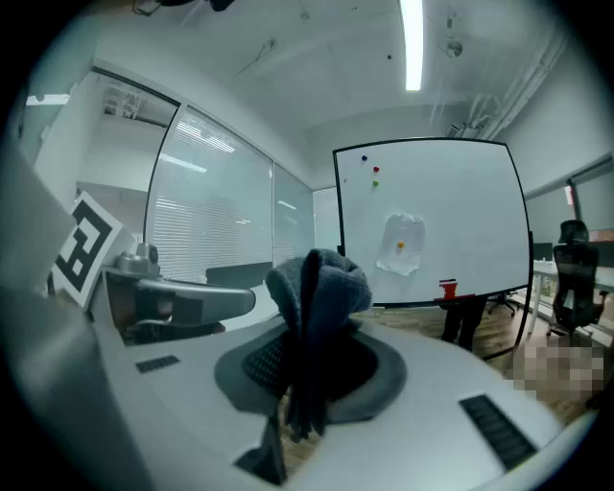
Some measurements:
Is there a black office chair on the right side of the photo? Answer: Yes, a black office chair with a headrest is on the right side.
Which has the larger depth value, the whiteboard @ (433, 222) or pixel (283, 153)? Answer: pixel (283, 153)
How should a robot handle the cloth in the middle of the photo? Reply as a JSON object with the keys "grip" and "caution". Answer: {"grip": "pinch a fold of the fabric firmly between the fingers", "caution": "move it slowly so the loose hanging part does not snag"}
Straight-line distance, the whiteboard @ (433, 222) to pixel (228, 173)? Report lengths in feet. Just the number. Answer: 5.4
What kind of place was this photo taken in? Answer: It was taken in an office-like room with glass partitions and a strip light on the ceiling.
